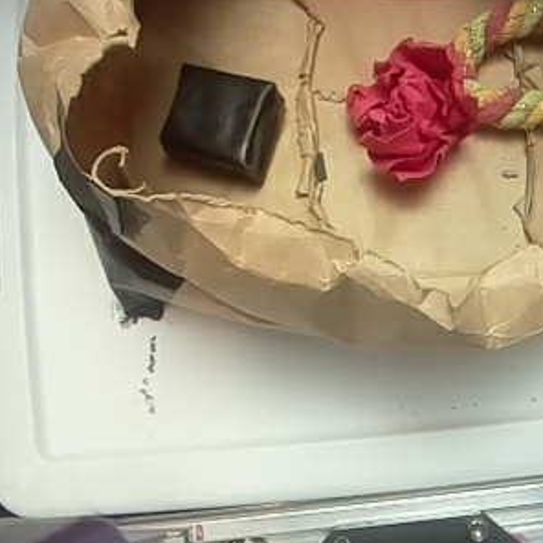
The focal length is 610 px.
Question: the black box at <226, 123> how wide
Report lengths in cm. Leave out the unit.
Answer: 5.0

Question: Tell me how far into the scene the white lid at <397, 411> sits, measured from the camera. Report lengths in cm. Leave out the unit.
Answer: 28.1

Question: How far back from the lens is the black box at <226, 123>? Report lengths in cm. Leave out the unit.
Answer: 26.7

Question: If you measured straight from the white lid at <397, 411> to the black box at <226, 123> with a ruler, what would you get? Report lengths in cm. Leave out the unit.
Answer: 15.1

